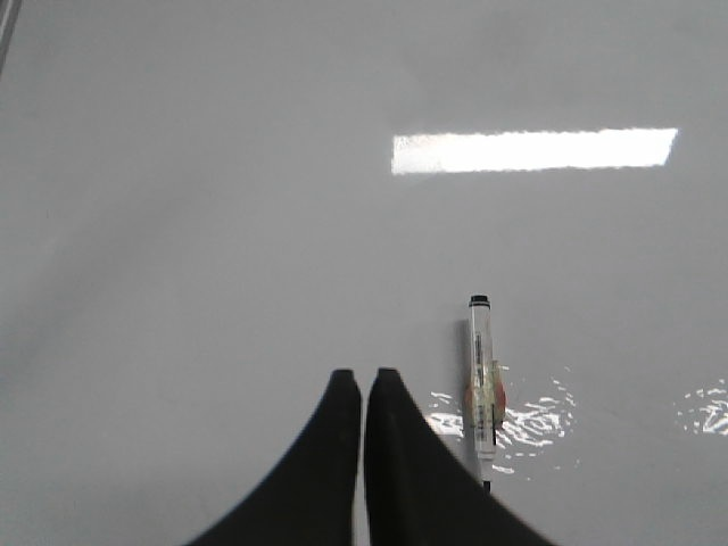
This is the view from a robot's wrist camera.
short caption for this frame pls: Gripper facing a marker on a grey surface
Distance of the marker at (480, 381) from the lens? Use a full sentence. The distance from the camera to the marker at (480, 381) comes out to 402 millimetres.
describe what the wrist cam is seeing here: A slim marker or pen lies on a smooth grey surface, right of centre, with a small reddish object partly hidden behind it. Two dark gripper fingers come in from the bottom edge. There's a bright white rectangle near the top that looks like a light reflection, plus some patchy glare around the marker.
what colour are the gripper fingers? The gripper fingers are black.
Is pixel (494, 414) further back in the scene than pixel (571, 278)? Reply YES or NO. NO
